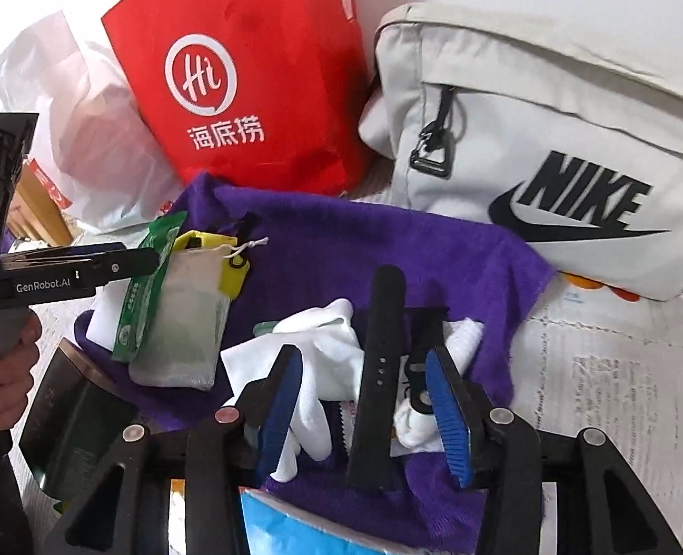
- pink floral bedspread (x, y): Pink floral bedspread not visible.
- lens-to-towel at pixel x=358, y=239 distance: 266 millimetres.
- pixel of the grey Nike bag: x=558, y=145
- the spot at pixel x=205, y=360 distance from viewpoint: 194 millimetres.
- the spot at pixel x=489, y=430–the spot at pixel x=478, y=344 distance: 115 millimetres.
